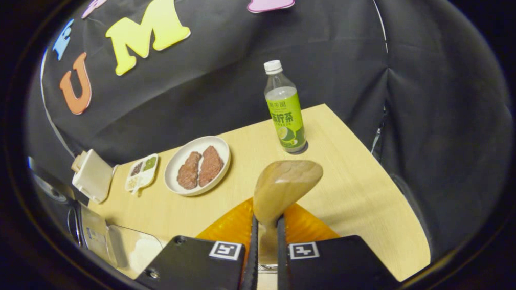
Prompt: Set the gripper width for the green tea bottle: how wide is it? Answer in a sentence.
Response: The estimated width of the green tea bottle is 5.8 cm.

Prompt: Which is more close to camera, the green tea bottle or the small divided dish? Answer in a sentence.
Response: Between the small divided dish and the green tea bottle, the nearer to the camera turns out to be the green tea bottle.

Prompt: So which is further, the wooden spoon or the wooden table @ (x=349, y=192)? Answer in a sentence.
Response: From the camera's viewpoint, the farther of the wooden spoon and the wooden table is the wooden table.

